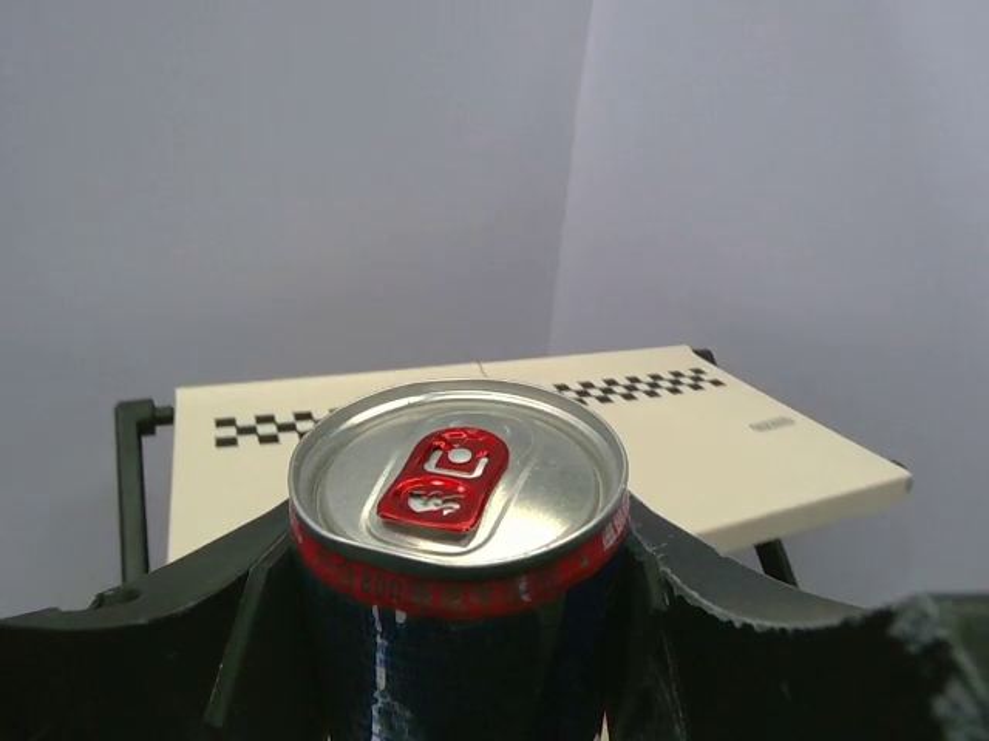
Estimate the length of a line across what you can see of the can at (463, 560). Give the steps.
Actual size ≈ 4.8 cm
Edges: (300, 560), (618, 560)
Apparent size = 618 - 300 = 318 px
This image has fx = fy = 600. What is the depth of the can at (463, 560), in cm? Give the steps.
Depth = focal length · actual size / apparent size = 600 · 4.8 / 318 = 9.1 cm
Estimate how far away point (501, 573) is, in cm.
7.7
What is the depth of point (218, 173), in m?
0.561
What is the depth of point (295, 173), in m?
0.596
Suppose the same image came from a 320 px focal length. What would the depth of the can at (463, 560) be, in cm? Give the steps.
Depth = focal length · actual size / apparent size = 320 · 4.8 / 318 = 4.8 cm
